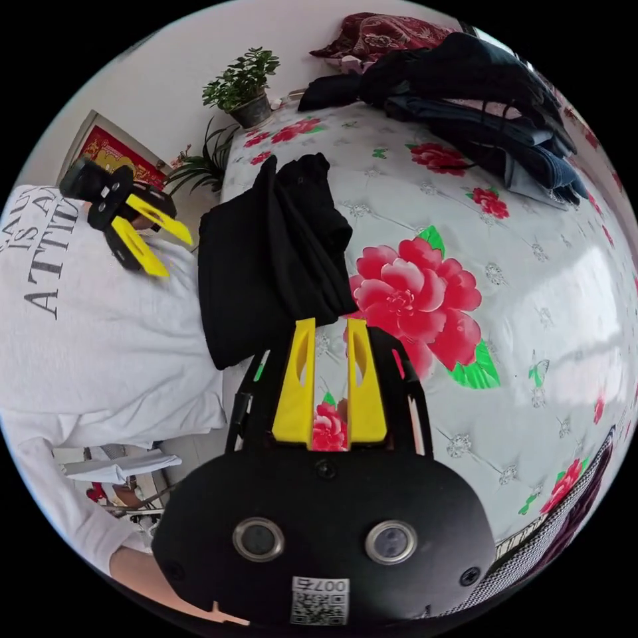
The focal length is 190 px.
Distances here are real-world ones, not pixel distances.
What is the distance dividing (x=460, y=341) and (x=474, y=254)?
0.148 m

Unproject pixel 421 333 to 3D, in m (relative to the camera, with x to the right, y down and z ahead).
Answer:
(0.136, 0.012, 0.230)

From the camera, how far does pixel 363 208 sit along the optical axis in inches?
11.98

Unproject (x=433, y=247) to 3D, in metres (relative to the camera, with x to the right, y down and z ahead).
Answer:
(0.179, -0.123, 0.249)

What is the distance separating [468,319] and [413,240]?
0.490 ft

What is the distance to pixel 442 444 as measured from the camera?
0.186 m

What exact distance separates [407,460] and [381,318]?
0.729 feet

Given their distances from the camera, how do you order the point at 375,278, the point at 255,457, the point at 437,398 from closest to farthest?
the point at 255,457
the point at 437,398
the point at 375,278

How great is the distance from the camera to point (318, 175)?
0.313 metres

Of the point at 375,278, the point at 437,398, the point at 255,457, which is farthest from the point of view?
the point at 375,278

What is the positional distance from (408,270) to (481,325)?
0.441 ft

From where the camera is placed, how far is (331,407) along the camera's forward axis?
0.247 m

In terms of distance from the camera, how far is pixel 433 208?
0.857ft

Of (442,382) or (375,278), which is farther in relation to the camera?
(375,278)

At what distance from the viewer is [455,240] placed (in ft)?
0.782

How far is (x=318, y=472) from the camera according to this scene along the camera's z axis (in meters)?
0.044

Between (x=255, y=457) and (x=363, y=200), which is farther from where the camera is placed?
(x=363, y=200)

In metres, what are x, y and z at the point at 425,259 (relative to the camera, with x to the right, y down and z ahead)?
(0.161, -0.101, 0.249)

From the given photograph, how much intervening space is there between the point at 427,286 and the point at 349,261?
0.128 m

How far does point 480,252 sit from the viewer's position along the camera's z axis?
0.220m

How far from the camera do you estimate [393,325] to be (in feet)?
0.803

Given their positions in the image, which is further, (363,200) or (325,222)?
(363,200)

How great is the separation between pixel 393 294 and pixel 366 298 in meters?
0.039
